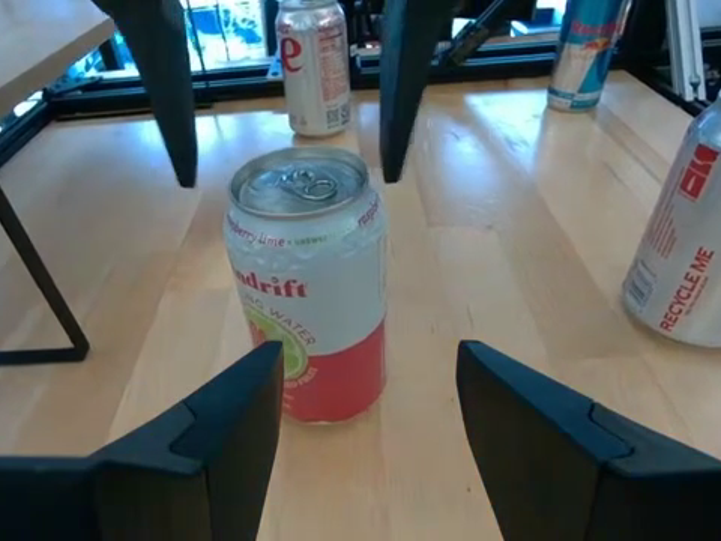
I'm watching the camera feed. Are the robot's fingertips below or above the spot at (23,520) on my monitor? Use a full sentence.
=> The robot's fingertips appear above the spot at (23,520) in the image.
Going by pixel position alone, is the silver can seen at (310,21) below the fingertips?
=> No.
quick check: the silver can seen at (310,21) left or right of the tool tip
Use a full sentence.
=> To reach the silver can seen at (310,21), the hand has to go left.
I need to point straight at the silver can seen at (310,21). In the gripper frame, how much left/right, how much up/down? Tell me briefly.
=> Go 2.3 cm left and 12.1 cm up.
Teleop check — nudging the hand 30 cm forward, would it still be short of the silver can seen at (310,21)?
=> Yes.
